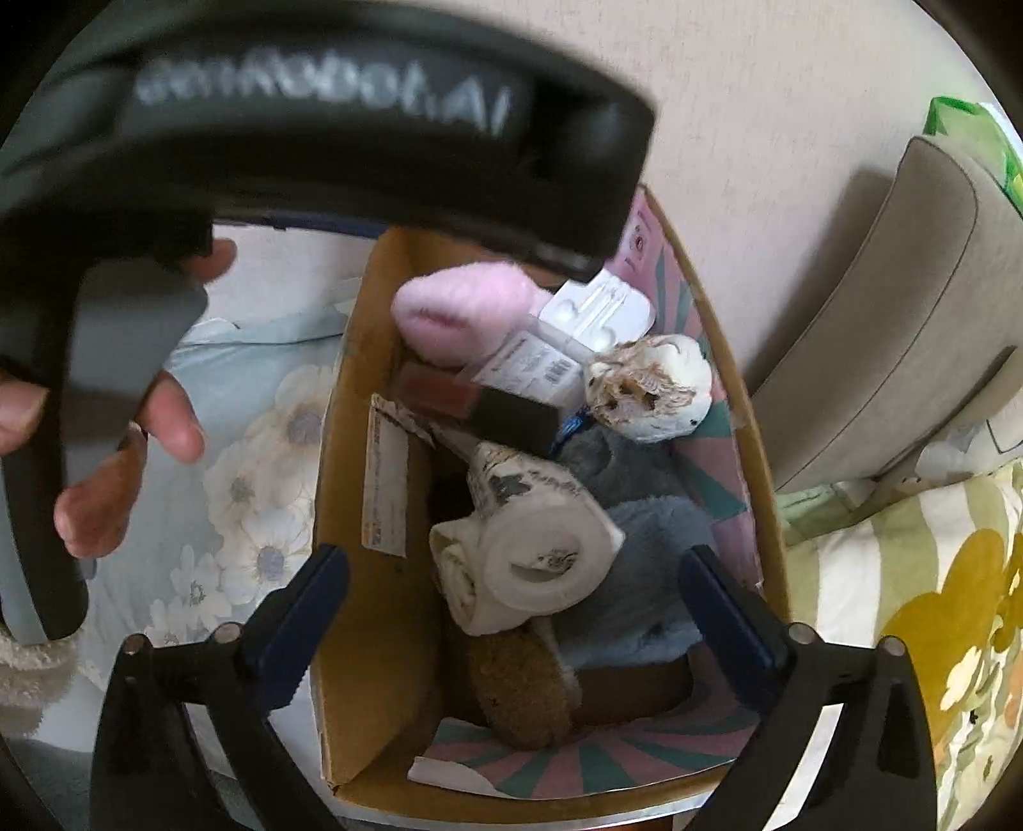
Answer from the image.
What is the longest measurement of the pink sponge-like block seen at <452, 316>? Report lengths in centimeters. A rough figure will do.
8 centimeters
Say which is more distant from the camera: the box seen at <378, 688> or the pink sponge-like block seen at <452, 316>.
The pink sponge-like block
